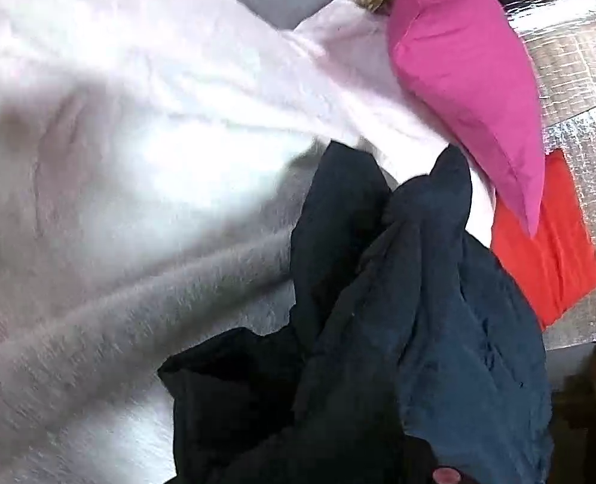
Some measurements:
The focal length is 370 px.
Along the viewing direction, how far away is the spot at pixel (89,470)? Answer in inches. 3.5 in
Along the viewing direction, how far away is the spot at pixel (555,80)? Answer in inches. 26.3 in
Along the viewing direction, how far away is the spot at pixel (390,109)? Answer in inches. 16.3 in
Along the viewing direction, how far away is the spot at pixel (156,393)? Answer in inches. 4.6 in
Along the viewing direction, how far away is the spot at pixel (181,262)? Answer in inches. 5.8 in
Along the viewing direction, how far away is the spot at pixel (250,363)? Answer in inches. 5.1 in
